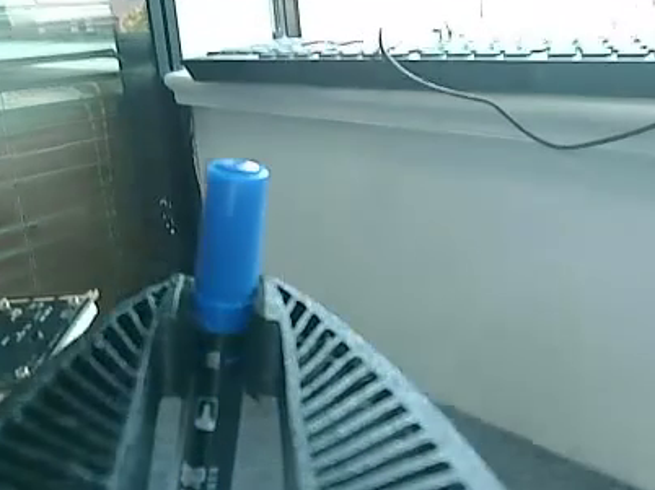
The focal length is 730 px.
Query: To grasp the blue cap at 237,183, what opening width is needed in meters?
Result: 0.010 meters
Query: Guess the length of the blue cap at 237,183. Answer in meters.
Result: 0.030 meters
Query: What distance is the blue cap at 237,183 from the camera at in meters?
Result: 0.121 meters
